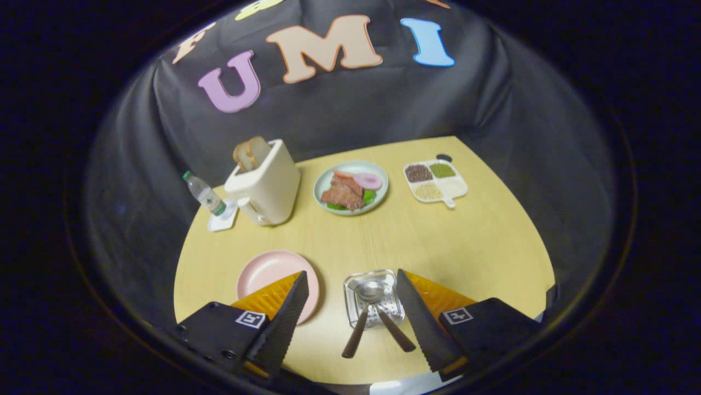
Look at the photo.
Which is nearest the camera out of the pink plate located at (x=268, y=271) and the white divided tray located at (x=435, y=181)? pink plate
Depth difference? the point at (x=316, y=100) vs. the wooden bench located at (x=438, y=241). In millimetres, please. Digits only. 181
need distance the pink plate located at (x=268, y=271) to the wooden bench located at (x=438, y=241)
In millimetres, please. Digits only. 404
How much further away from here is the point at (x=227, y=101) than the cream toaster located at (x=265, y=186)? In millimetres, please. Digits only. 88
